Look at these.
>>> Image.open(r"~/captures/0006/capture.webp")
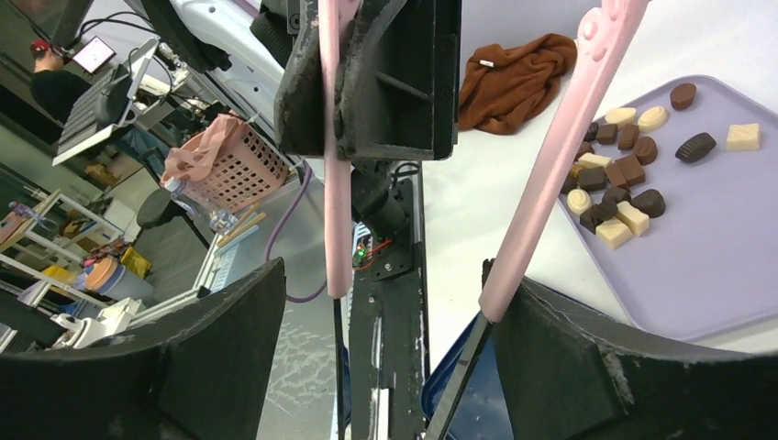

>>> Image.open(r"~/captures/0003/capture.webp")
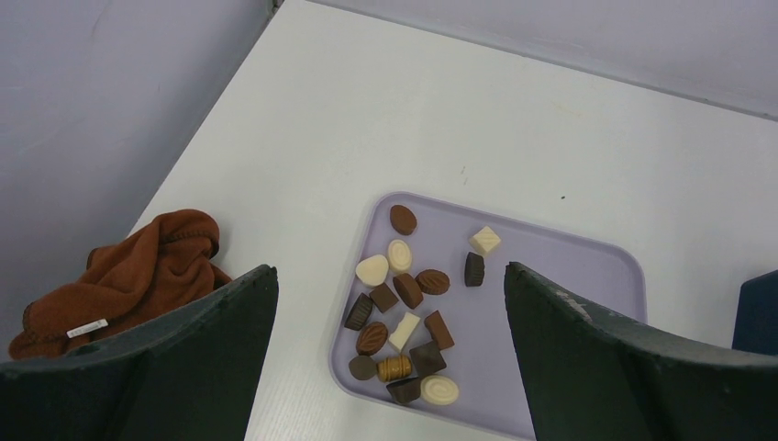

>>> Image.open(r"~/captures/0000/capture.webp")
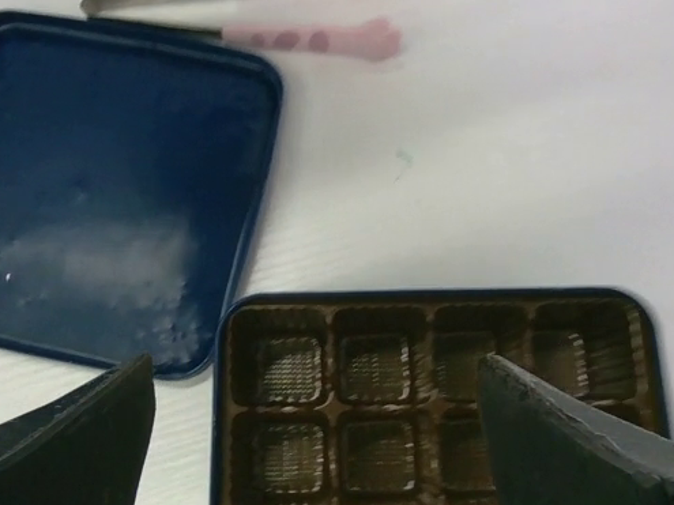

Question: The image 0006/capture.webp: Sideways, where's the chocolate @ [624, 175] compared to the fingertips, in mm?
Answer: 271 millimetres right

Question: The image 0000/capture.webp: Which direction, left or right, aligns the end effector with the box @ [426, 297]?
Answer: right

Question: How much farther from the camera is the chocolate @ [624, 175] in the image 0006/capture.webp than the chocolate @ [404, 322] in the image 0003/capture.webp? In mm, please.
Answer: 68 millimetres

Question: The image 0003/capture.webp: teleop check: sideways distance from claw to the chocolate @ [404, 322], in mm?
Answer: 11 millimetres right

